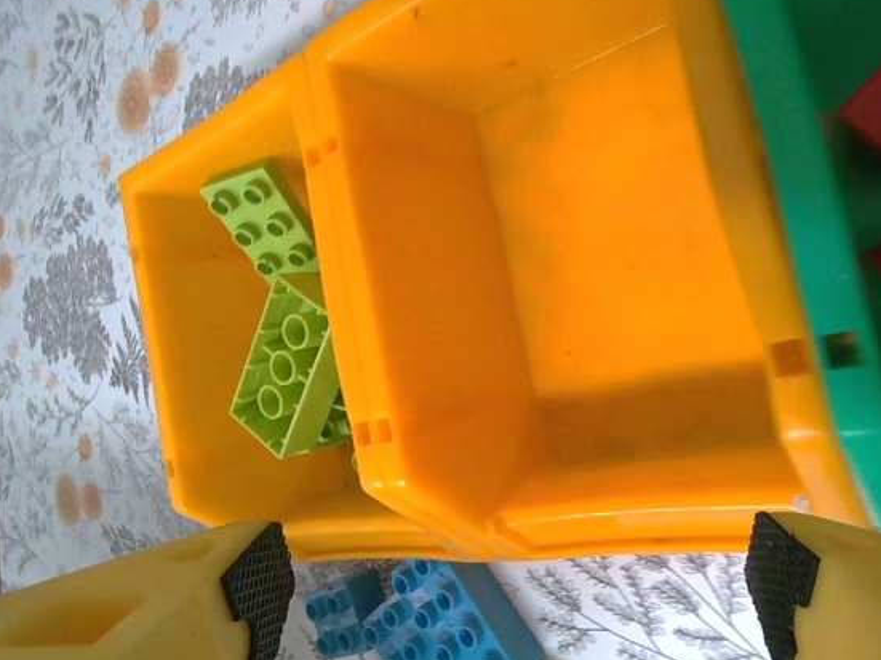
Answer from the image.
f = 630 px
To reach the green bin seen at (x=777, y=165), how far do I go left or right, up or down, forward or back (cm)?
Shift 5.2 cm to the right, 4.5 cm up and 5.4 cm forward.
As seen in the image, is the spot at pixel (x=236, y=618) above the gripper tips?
No.
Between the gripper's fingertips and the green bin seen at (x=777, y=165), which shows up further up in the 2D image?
The green bin seen at (x=777, y=165) is further up in the 2D image.
